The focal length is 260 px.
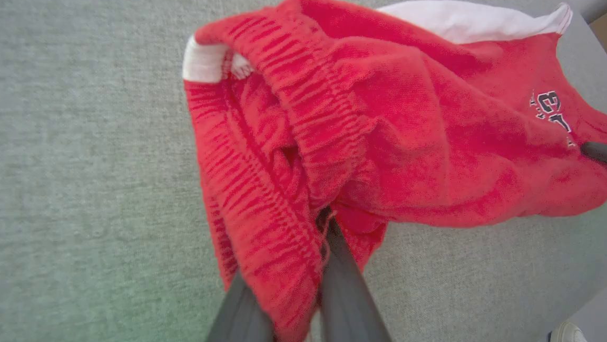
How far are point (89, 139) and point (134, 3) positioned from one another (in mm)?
62

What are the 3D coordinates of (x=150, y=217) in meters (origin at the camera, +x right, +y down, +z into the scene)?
(-0.054, 0.016, 0.093)

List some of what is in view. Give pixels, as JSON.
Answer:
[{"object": "stretchy waistband", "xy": [309, 96]}]

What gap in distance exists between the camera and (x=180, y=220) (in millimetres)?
96

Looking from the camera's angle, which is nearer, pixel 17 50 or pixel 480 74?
pixel 17 50

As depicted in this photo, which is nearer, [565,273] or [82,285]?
[82,285]

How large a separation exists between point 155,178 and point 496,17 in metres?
0.222

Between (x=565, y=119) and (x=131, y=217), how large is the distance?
0.294 m

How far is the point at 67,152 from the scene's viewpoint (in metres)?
0.087

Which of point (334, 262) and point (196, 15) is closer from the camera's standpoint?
point (334, 262)

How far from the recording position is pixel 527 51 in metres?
0.187

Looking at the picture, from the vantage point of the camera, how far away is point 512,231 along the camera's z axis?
0.164m

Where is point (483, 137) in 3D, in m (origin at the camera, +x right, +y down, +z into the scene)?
(0.088, -0.016, 0.125)

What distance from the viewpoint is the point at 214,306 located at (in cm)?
9.7

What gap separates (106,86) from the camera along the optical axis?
9.5 cm

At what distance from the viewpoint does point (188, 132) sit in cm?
10.2

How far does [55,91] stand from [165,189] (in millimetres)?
52

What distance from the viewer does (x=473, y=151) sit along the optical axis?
12.8 cm
